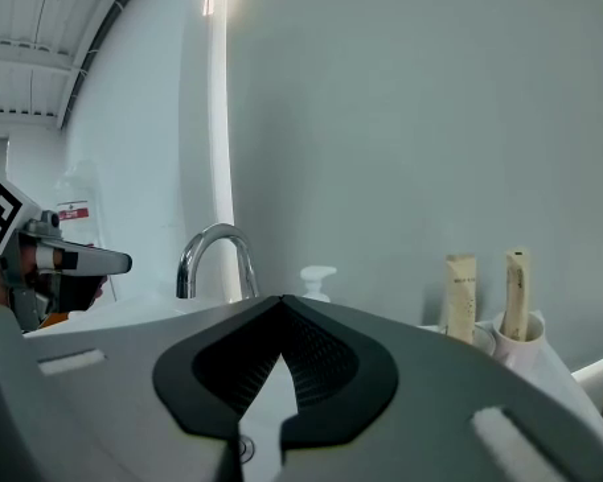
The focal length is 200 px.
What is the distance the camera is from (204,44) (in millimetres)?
423

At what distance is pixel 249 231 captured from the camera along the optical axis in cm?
58.7

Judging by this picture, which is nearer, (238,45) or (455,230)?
(455,230)

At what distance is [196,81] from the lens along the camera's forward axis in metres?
0.435

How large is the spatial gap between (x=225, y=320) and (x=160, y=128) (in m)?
0.641

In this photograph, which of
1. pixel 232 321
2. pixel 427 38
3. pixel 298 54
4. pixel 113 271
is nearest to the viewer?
pixel 232 321

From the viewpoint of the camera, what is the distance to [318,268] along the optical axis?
0.314 m

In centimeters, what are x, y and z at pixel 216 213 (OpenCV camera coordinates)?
(-26.1, -8.0, 57.4)

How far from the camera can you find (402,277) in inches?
17.69

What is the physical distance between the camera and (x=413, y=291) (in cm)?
44.6

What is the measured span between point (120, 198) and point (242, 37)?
810 millimetres

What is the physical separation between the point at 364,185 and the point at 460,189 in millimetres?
213

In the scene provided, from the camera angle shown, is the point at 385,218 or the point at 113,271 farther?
the point at 385,218

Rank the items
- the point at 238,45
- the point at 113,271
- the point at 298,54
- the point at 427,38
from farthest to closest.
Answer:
1. the point at 238,45
2. the point at 298,54
3. the point at 427,38
4. the point at 113,271

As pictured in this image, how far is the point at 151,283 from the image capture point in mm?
634

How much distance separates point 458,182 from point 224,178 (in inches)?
24.48

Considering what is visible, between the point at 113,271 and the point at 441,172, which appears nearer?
the point at 113,271

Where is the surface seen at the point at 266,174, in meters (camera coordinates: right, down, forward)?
(-0.096, -0.181, 0.522)

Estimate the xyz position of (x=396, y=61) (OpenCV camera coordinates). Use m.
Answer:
(0.233, -0.403, 0.327)

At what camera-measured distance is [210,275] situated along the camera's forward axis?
0.563 m

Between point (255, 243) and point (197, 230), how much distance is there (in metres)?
0.172

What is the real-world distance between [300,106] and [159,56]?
0.571 meters

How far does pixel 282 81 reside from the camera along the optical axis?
438mm
